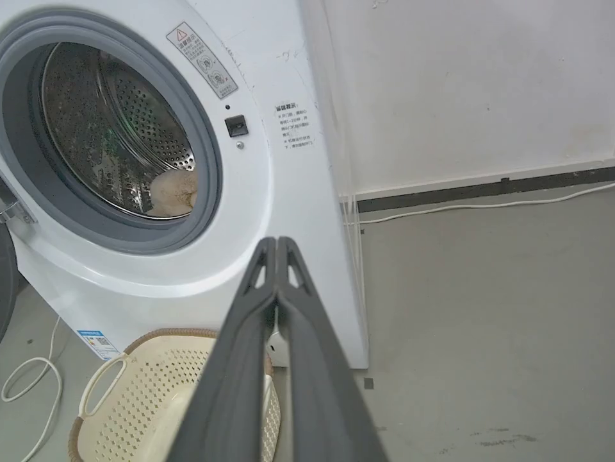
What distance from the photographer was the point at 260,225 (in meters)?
0.419

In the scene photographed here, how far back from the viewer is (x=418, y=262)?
803 millimetres

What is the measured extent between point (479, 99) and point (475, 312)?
504mm

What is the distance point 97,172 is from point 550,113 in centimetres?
102.2

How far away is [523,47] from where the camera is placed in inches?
28.57

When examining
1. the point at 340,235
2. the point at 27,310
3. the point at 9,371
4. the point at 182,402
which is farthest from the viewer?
the point at 27,310

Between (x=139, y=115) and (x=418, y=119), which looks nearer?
(x=139, y=115)

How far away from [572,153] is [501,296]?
1.508ft

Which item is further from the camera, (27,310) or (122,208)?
(27,310)

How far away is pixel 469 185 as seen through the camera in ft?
2.995

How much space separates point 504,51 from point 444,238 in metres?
0.443

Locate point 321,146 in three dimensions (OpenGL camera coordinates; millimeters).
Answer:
(13, 89, -334)

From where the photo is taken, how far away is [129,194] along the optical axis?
1.965 ft

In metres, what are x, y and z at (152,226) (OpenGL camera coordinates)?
(-0.279, 0.008, -0.534)

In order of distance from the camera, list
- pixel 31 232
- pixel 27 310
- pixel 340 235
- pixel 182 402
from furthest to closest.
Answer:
pixel 27 310 → pixel 182 402 → pixel 31 232 → pixel 340 235

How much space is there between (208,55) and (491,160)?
815mm

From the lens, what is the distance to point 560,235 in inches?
30.43

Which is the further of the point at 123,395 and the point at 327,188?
the point at 123,395

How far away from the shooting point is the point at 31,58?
33.5 cm

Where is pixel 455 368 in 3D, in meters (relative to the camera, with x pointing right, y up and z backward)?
(0.256, -0.241, -0.580)

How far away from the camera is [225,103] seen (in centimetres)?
33.5

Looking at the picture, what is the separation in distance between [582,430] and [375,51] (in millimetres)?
797

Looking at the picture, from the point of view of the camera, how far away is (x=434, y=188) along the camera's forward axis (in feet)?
3.058
